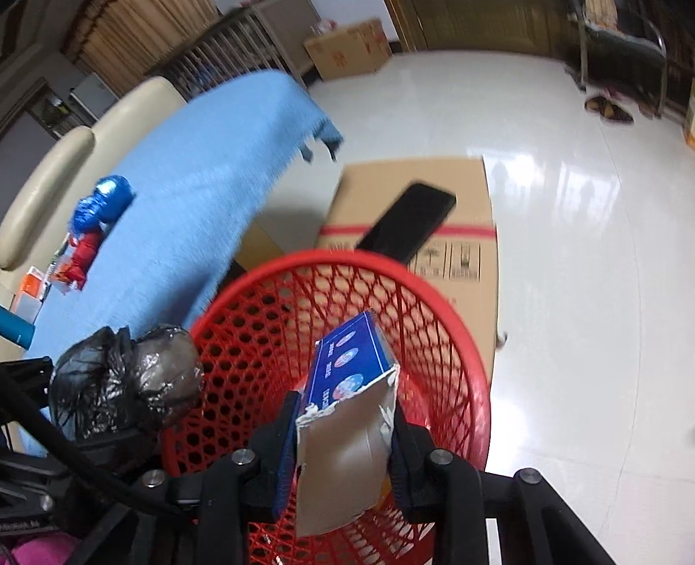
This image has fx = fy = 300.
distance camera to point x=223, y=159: 11 in.
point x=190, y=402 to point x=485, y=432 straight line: 6 in.
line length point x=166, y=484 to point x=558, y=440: 31 in.
